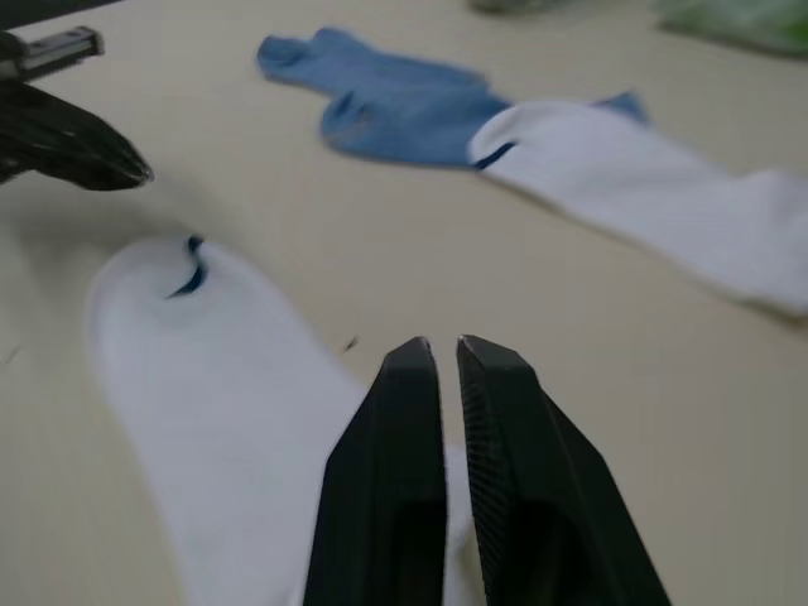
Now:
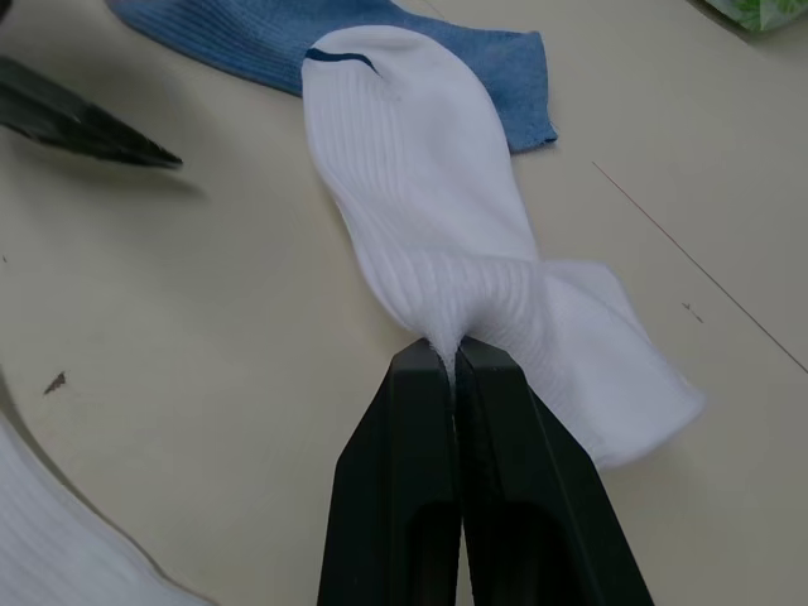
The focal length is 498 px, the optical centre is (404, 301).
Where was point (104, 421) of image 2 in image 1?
[377, 355]
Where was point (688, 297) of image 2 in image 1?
out of view
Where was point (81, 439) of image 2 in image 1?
[365, 366]
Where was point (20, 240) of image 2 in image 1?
[302, 262]
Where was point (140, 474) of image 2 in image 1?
hidden
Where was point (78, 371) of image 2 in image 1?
[354, 329]
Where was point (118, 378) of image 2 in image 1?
[380, 330]
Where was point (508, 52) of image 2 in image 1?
[608, 100]
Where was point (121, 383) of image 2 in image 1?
[383, 333]
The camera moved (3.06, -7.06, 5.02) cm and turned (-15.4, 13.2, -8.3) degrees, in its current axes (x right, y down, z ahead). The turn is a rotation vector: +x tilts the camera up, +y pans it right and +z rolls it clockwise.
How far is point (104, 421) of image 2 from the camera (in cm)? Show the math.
Match in image 1: (377, 355)
Lens distortion: small
With the camera's turn undone = (377, 355) rotated by (15.4, -13.2, 8.3) degrees = (259, 206)
Shift in y = 206 − 421 = -215 px
Pixels from centre = 206 − 301 = -95 px
Depth = (focal length × move down − pixels from centre × move ahead) ÷ shift = (498 × (-7.06) − (-95) × 5.02) ÷ (-215) = (-3515.88 − (-476.9)) ÷ (-215) = -3038.98 ÷ (-215) = 14.1 cm
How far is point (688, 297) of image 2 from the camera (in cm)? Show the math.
Match in image 1: out of view, so can't triangulate
Estimated depth ≈ 20.4 cm
